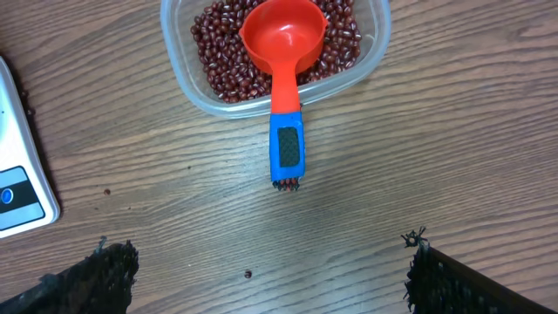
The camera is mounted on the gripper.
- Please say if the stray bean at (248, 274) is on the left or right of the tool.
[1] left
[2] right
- 1
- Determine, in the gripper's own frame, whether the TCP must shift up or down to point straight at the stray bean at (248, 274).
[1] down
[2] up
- 1
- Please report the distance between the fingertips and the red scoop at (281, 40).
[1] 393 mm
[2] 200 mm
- 2
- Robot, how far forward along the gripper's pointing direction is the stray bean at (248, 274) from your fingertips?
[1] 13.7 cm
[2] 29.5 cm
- 1
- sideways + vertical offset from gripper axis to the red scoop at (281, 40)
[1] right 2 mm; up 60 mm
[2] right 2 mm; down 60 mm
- 1
